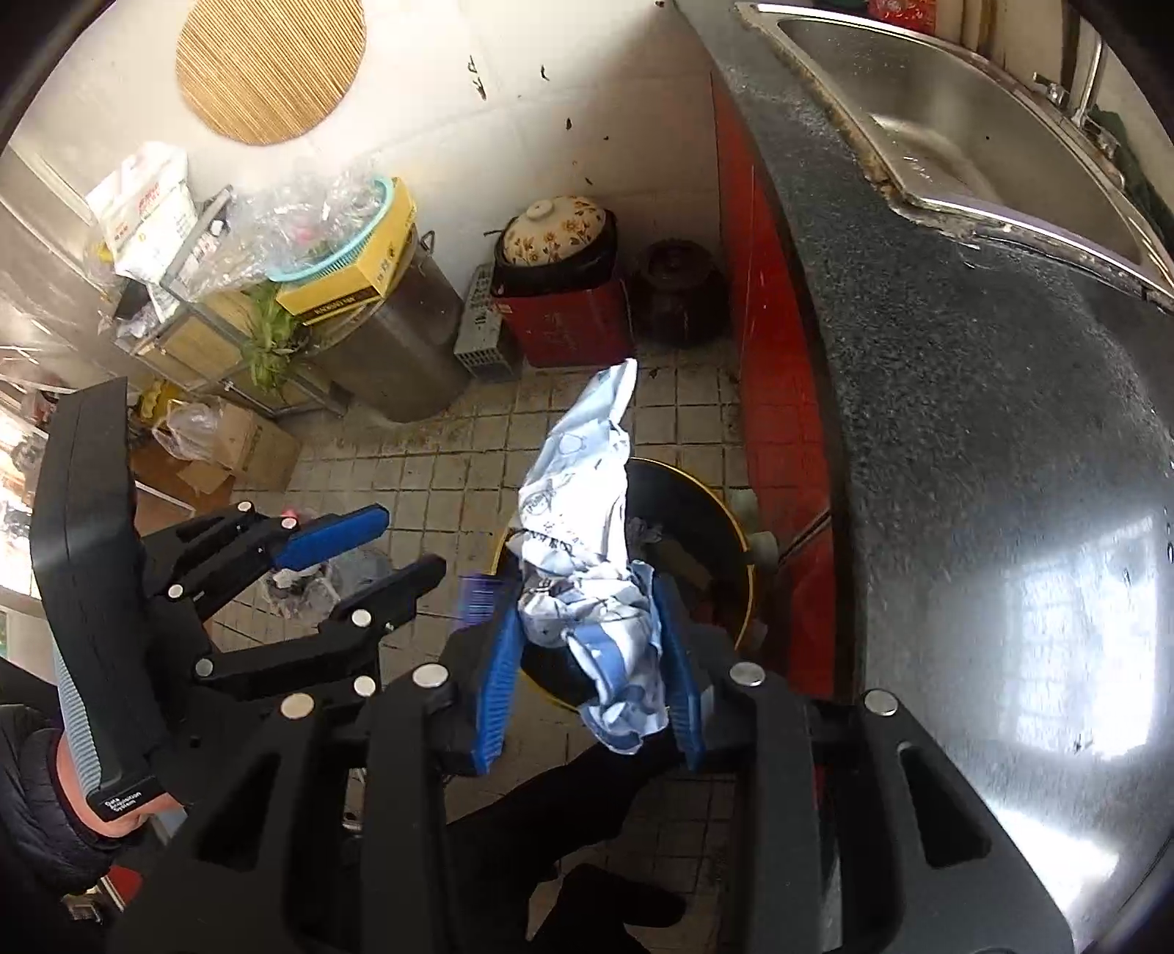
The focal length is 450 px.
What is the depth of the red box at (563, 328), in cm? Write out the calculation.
True size ≈ 25.3 cm
Edges: (515, 336), (628, 318)
Size in the image = √((628 - 515)² + (336 - 318)²) = 114 px
Distance from the camera = focal length × true size / size in the image = 450 × 25.3 / 114 = 99.9 cm
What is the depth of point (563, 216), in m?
0.778
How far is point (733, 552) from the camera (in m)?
0.412
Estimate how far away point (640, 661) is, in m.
0.093
